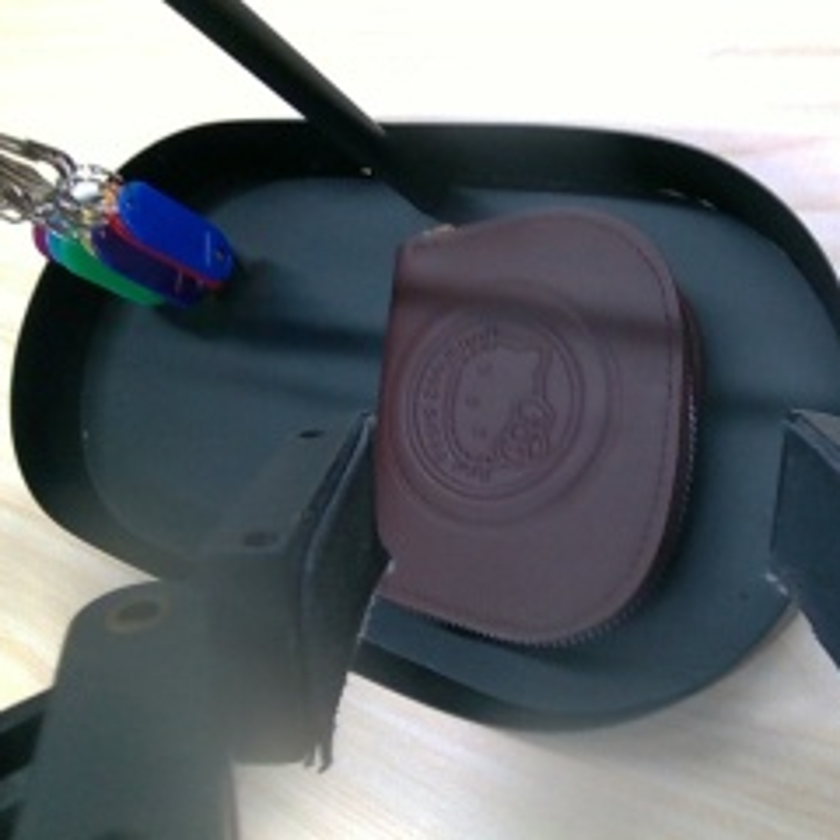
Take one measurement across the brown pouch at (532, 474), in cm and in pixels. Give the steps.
Actual size ~ 10.6 cm
Edges: (522, 642), (550, 212)
Apparent size = sqrt((550 - 522)**2 + (642 - 212)**2) = 431 px
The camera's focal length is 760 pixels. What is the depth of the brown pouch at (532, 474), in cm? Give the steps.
Depth = focal length * actual size / apparent size = 760 * 10.6 / 431 = 18.7 cm
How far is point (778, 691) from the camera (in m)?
0.175
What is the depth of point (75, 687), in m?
0.059
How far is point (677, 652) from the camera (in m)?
0.185
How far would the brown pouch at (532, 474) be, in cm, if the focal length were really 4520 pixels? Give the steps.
Depth = focal length * actual size / apparent size = 4520 * 10.6 / 431 = 111.2 cm
